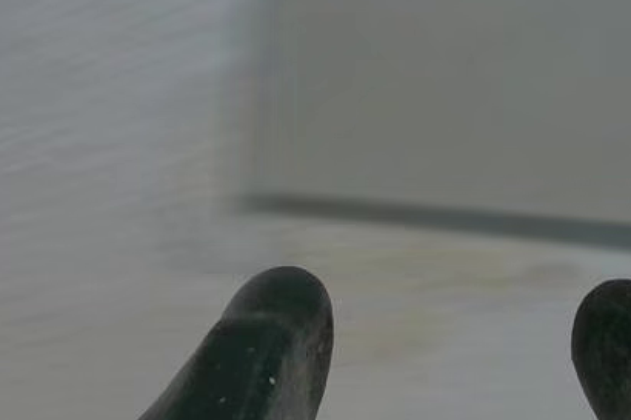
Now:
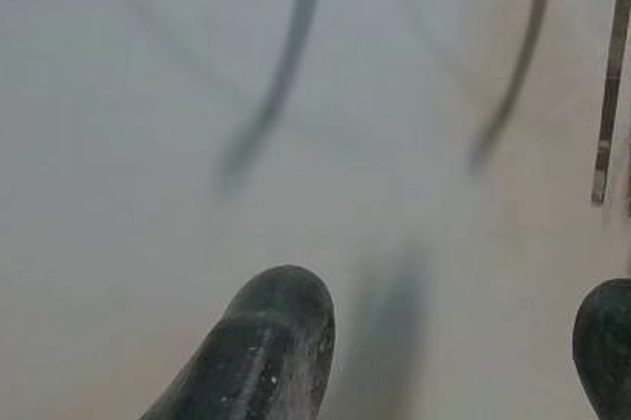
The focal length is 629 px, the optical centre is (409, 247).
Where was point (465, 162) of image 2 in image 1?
out of view
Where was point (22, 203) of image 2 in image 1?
out of view
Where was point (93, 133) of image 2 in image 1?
out of view
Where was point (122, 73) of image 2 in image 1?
out of view
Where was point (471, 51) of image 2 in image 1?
out of view
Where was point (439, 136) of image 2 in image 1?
out of view
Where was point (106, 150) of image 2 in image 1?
out of view
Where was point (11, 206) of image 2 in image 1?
out of view
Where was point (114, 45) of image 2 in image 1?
out of view
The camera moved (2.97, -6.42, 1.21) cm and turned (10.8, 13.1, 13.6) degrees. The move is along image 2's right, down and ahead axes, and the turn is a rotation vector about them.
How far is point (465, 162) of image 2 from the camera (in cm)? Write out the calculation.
In image 1: out of view, so can't triangulate
Depth by eye: about 14.7 cm
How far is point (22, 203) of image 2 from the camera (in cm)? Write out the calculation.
In image 1: out of view, so can't triangulate
Depth by eye: about 10.6 cm
